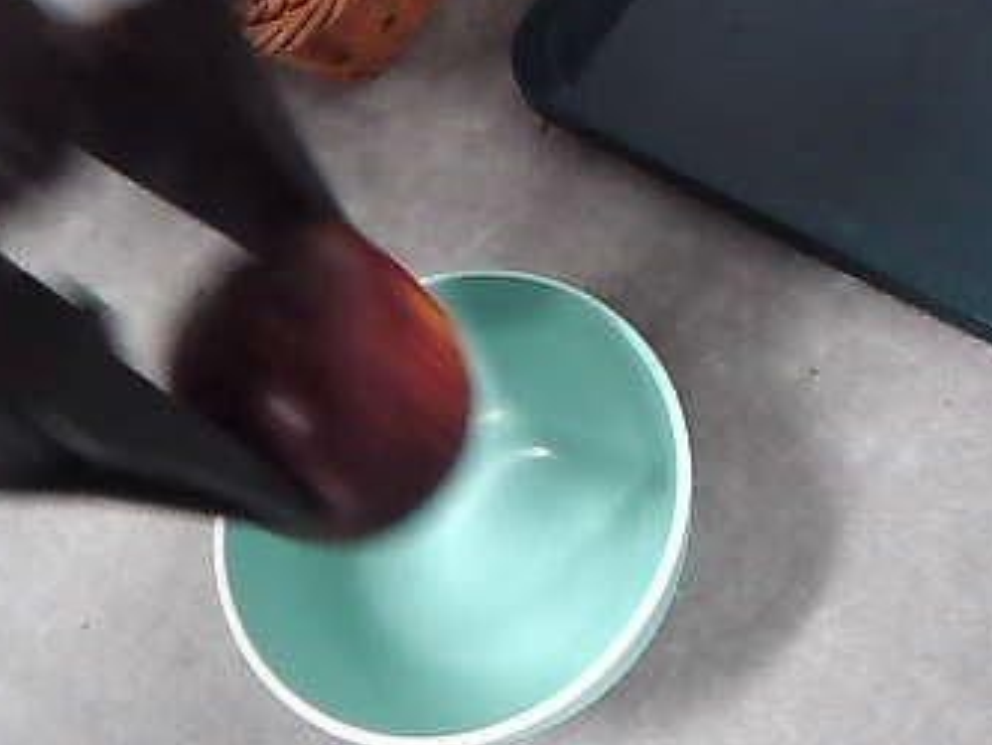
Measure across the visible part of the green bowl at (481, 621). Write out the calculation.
True size ≈ 11.7 cm
Opposite edges: (315, 722), (642, 343)
Size in the image = √((642 − 315)² + (722 − 343)²) = 501 px
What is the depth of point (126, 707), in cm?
39.1
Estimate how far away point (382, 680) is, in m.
0.344
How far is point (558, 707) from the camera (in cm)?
29.0
